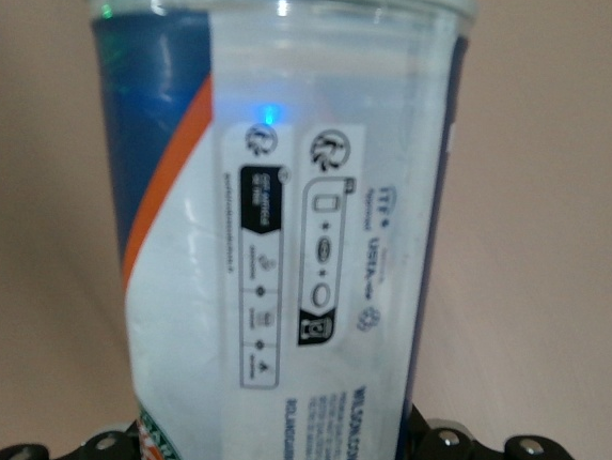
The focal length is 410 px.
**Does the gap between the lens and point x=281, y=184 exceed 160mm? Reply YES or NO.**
NO

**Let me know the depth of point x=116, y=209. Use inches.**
3.2

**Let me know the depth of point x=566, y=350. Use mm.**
222

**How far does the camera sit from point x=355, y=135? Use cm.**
7.2

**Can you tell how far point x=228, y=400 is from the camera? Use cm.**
8.1

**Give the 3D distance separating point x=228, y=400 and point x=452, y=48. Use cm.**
11.4

